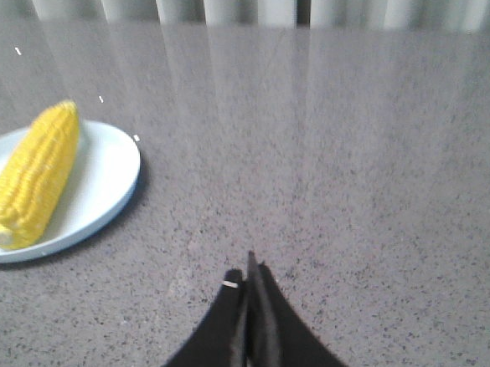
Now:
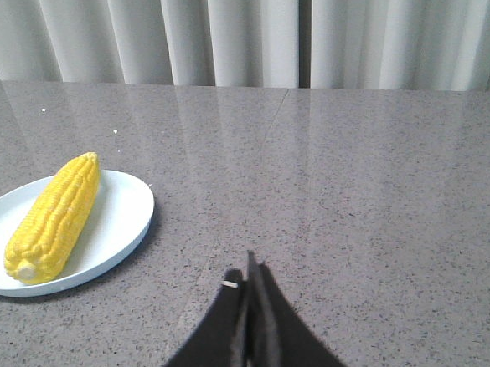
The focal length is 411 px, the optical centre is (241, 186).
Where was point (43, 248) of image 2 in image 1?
[19, 212]
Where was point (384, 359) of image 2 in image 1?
[386, 329]
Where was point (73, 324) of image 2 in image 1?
[56, 293]
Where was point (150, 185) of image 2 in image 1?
[135, 138]
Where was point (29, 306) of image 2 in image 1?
[9, 272]
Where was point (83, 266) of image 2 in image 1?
[65, 229]
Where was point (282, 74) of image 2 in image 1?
[279, 10]
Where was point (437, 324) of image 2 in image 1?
[442, 292]
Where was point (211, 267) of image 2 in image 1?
[203, 230]
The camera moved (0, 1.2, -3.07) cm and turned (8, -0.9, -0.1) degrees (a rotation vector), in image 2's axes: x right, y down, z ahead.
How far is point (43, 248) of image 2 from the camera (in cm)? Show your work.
Match in image 1: (19, 212)
Lens distortion: small
Corrected for the turn = (19, 212) rotated by (-8, 0.9, 0.1) degrees = (23, 270)
Parallax in y = 270 − 248 = 22 px
Pixels from centre = 270 − 186 = 84 px
Depth = (focal length × move down − pixels from centre × move ahead) ÷ parallax = (411 × 1.2 − 84 × (-3.07)) ÷ 22 = (493.2 − (-257.88)) ÷ 22 = 751.08 ÷ 22 = 34.1 cm
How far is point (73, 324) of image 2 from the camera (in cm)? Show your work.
Match in image 1: (56, 293)
Lens distortion: small
Corrected for the turn = (56, 293) rotated by (-8, 0.9, 0.1) degrees = (55, 356)
Parallax in y = 356 − 324 = 32 px
Pixels from centre = 356 − 186 = 170 px
Depth = (focal length × move down − pixels from centre × move ahead) ÷ parallax = (411 × 1.2 − 170 × (-3.07)) ÷ 32 = (493.2 − (-521.9)) ÷ 32 = 1015.1 ÷ 32 = 31.7 cm
